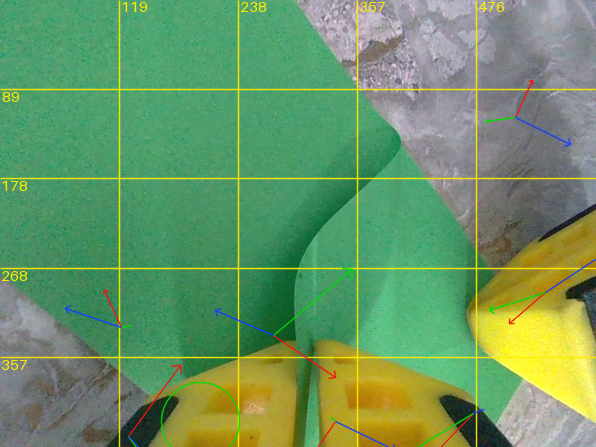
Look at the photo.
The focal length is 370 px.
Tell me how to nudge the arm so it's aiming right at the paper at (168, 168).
Go 3.3 cm left and 4.7 cm up.

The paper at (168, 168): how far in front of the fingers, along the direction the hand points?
It's 1.3 cm.

